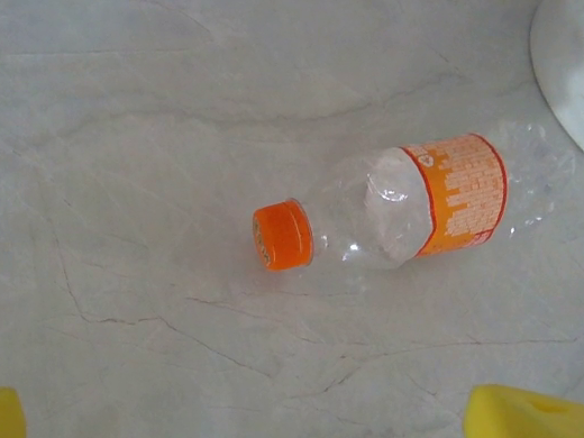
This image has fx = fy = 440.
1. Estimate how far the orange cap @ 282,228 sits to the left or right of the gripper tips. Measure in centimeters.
Right by 1.8 cm.
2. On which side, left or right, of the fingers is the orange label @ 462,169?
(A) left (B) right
B
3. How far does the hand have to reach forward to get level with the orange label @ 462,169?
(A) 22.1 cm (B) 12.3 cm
B
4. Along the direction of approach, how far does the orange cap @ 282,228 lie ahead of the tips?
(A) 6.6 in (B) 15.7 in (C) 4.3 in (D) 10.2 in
C
